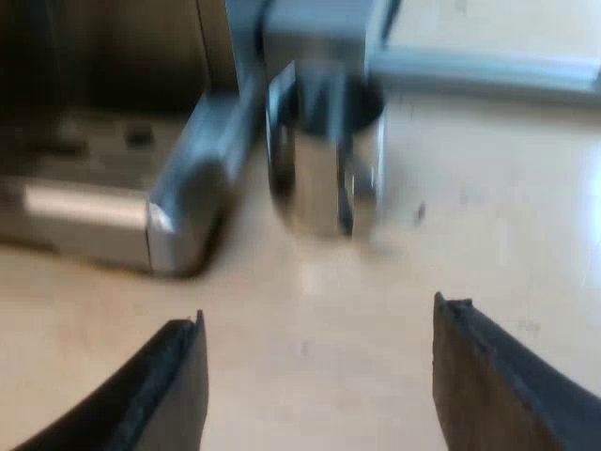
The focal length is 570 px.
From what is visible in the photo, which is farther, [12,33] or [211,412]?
[12,33]

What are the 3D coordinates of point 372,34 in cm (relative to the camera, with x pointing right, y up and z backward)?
(5.0, 15.9, -45.5)

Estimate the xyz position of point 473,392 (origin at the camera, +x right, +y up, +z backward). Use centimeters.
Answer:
(2.9, -2.8, -10.2)

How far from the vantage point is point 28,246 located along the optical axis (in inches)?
14.94

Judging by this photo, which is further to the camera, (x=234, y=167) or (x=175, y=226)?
(x=234, y=167)

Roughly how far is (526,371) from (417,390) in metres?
0.232

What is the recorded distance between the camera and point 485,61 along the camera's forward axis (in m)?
0.482

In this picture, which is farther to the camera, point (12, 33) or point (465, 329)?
point (12, 33)

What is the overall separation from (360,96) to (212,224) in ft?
0.432

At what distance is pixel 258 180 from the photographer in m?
0.421

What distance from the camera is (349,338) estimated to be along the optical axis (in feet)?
1.093

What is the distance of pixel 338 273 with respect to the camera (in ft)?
1.194

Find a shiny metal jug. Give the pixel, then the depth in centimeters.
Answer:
(325, 161), 31.8 centimeters

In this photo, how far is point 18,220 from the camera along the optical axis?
35.4 cm

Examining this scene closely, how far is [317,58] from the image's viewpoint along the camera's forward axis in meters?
0.436

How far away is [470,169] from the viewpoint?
42.1 centimetres

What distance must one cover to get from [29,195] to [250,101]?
16.1 centimetres

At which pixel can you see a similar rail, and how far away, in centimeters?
(488, 70), 47.0 centimeters

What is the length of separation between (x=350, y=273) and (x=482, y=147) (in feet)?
0.513
